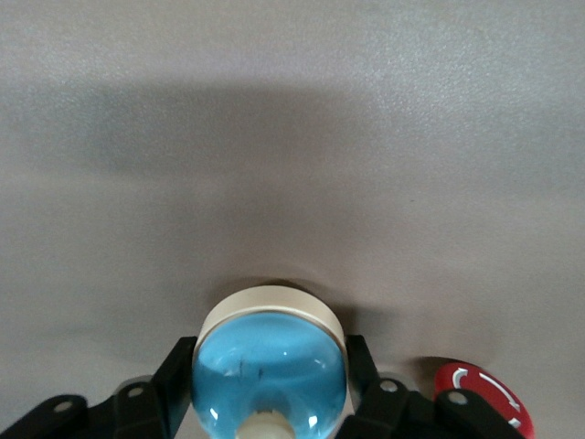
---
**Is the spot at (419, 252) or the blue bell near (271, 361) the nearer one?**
the blue bell near (271, 361)

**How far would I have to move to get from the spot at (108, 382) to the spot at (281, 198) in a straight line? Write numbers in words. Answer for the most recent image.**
thirteen centimetres

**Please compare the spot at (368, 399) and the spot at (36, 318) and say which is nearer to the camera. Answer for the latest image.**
the spot at (368, 399)

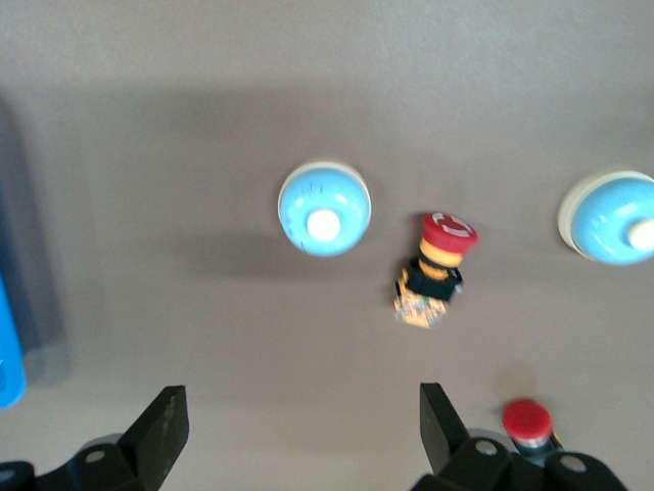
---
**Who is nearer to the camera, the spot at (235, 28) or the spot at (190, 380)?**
the spot at (235, 28)

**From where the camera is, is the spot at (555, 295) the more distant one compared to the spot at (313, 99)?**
yes

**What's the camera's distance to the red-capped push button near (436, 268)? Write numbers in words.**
twenty-seven centimetres

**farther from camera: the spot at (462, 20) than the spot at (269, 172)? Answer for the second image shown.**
no

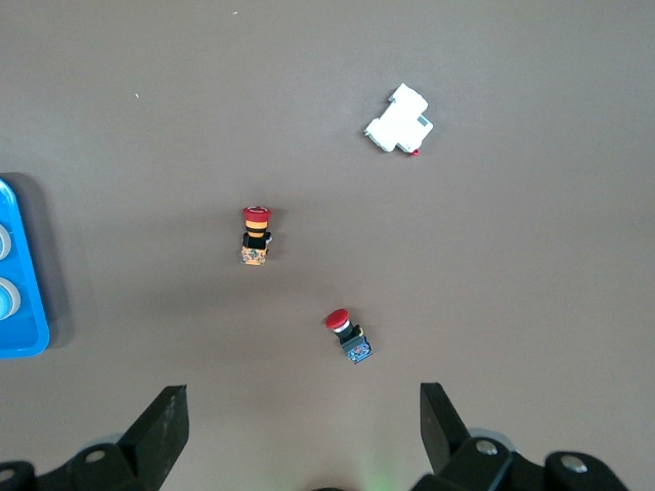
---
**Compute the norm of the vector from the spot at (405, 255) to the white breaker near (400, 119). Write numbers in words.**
nineteen centimetres

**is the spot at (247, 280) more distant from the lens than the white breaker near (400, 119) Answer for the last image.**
yes

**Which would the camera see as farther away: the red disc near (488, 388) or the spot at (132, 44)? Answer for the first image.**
the red disc near (488, 388)

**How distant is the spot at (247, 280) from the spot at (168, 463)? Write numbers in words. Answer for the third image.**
forty-six centimetres

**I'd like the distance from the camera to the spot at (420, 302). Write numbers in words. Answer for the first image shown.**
fifteen centimetres

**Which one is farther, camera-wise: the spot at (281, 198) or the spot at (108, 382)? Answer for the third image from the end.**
the spot at (108, 382)

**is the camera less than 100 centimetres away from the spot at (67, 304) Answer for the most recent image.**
yes

